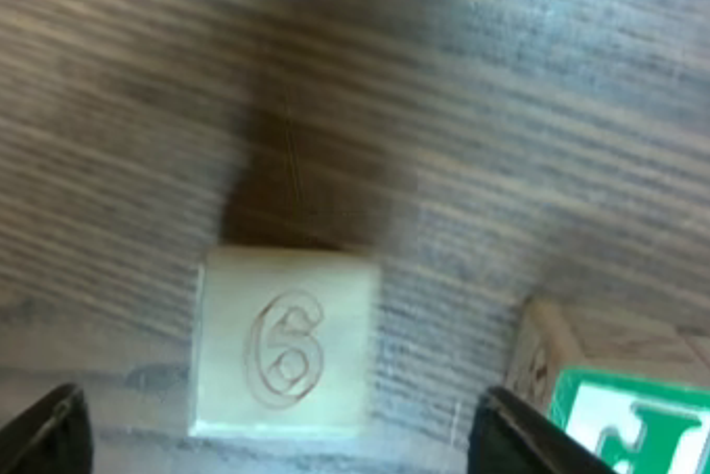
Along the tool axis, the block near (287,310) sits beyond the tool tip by 1.1 in.
